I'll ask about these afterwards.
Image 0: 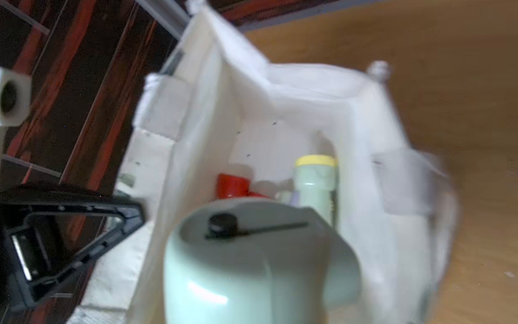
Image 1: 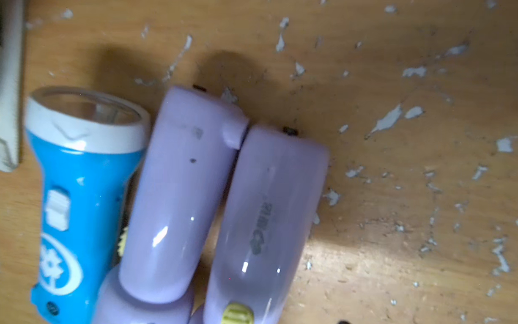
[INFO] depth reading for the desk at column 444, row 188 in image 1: 13.1 cm
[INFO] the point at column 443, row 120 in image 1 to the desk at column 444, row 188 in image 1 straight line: 2.7 cm
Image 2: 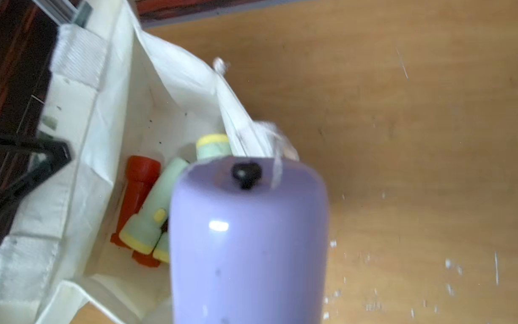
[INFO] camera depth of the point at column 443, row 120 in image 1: 12.7 cm
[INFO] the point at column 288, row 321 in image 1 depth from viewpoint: 15.1 cm
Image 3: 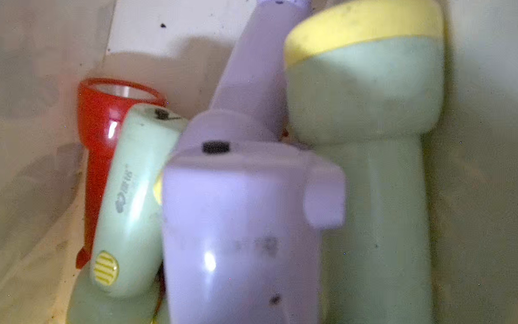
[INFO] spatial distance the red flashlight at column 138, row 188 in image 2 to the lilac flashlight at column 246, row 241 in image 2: 36.4 cm
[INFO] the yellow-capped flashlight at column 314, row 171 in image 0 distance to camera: 30.4 cm
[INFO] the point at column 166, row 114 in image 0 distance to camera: 18.6 cm
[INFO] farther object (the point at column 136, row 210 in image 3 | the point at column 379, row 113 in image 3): the point at column 136, row 210 in image 3
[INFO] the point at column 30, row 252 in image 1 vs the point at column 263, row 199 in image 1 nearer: the point at column 263, row 199 in image 1
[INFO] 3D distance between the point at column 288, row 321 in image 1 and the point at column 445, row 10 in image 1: 14.9 cm
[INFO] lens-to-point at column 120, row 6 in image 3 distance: 15.3 cm
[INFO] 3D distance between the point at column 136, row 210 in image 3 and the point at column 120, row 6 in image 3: 10.5 cm
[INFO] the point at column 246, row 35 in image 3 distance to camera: 12.0 cm
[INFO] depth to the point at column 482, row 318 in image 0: 26.7 cm
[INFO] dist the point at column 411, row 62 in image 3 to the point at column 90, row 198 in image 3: 15.8 cm
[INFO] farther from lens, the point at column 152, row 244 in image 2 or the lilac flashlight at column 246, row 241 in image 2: the point at column 152, row 244 in image 2
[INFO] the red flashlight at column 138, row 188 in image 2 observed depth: 38.1 cm
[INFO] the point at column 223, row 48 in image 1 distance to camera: 13.4 cm
